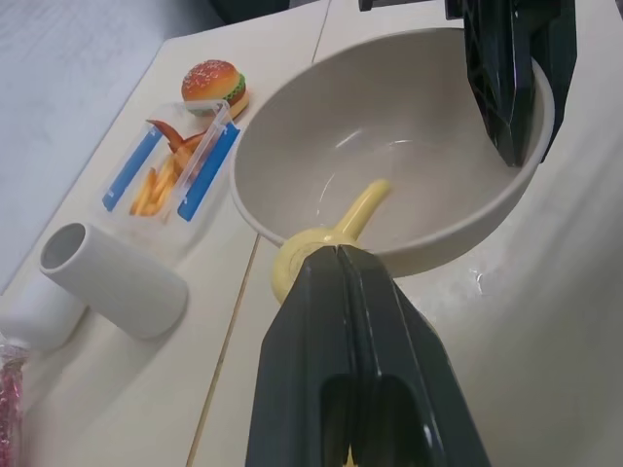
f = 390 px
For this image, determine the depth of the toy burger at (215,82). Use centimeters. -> Its depth is about 54.3 cm.
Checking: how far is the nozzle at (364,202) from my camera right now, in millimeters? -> Close to 136 mm.
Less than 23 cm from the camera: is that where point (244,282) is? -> No.
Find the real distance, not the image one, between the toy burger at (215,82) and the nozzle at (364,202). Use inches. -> About 19.0 in, straight-line.
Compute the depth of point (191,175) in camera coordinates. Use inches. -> Roughly 17.1 in.
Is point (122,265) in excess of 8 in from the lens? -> Yes.
